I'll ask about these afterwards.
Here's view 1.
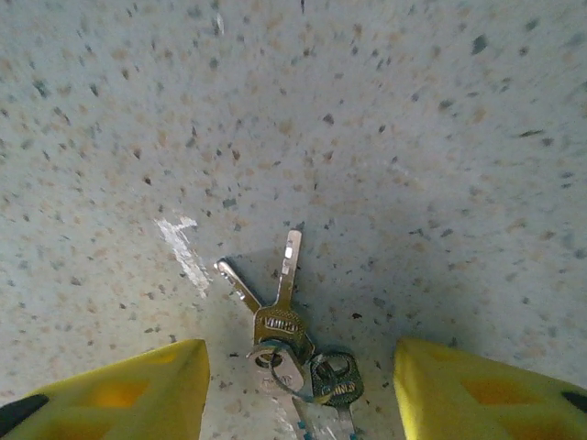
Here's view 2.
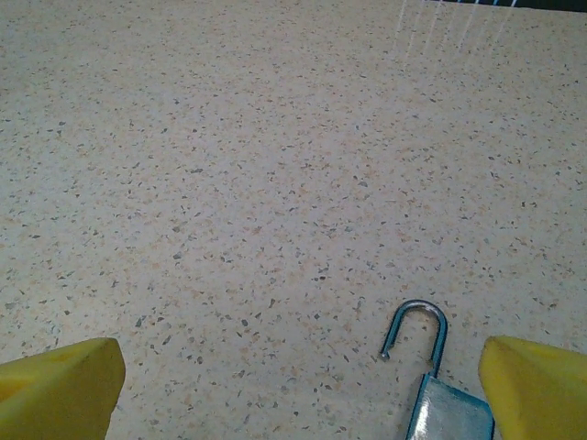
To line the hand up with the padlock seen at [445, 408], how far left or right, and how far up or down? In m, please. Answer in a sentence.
It needs 0.059 metres to the right and 0.058 metres down.
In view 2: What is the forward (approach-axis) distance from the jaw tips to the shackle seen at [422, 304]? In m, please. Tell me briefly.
Roughly 0.067 metres.
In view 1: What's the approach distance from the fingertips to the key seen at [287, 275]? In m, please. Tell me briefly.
Approximately 0.013 metres.
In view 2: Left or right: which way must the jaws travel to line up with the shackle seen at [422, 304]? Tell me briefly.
Right, no doubt.
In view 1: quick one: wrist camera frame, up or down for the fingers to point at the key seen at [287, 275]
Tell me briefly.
In the picture, up.
